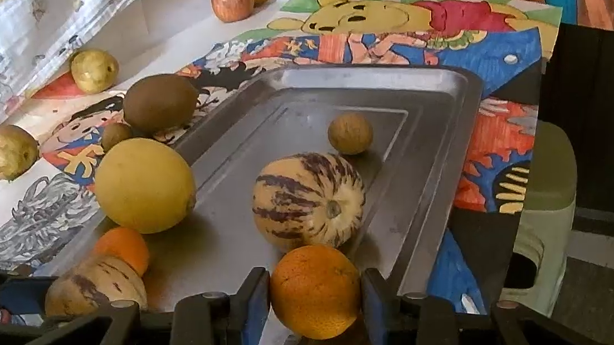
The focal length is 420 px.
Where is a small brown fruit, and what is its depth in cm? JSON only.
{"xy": [349, 130], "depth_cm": 25.2}
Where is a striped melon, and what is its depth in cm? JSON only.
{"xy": [308, 198], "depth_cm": 17.9}
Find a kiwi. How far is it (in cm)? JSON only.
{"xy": [160, 102], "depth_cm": 31.9}
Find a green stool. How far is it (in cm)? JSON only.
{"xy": [537, 266], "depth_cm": 64.0}
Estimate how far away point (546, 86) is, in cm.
76.5
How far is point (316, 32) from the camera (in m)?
0.484
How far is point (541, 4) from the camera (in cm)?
46.2
